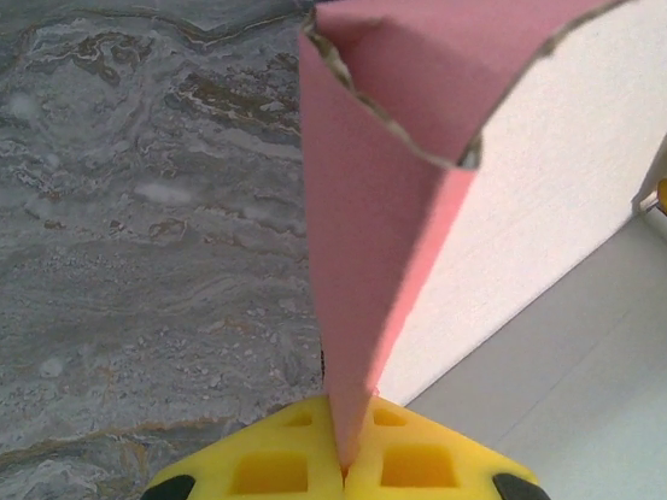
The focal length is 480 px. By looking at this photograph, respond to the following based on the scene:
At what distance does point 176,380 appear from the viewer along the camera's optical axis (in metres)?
0.25

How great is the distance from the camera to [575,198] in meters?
0.15

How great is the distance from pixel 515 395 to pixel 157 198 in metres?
0.23

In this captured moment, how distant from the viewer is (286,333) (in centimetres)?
26.6

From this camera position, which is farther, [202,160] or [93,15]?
[93,15]

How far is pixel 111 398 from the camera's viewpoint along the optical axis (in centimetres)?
24.0

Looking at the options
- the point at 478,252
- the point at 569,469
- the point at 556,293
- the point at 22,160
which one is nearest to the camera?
the point at 478,252

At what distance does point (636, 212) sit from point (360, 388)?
19.8 cm

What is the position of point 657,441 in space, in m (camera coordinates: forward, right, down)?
(0.167, 0.115, 0.068)

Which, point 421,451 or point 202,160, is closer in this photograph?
point 421,451

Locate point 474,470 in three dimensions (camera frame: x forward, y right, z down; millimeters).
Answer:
(64, 19, 30)

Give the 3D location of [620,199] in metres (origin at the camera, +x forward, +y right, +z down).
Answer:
(0.184, 0.112, -0.020)

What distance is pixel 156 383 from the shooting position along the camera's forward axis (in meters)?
0.25

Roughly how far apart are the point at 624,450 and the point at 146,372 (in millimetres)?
216

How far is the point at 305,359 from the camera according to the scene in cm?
26.2

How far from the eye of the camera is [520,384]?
170mm

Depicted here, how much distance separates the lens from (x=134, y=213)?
0.28m

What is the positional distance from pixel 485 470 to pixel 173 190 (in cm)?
26.6

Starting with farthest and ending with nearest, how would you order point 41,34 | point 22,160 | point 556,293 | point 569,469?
point 41,34
point 22,160
point 556,293
point 569,469

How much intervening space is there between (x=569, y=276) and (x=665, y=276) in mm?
46

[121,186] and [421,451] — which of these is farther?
[121,186]

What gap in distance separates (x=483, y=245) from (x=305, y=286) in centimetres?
16.1

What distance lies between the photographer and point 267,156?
1.022 feet
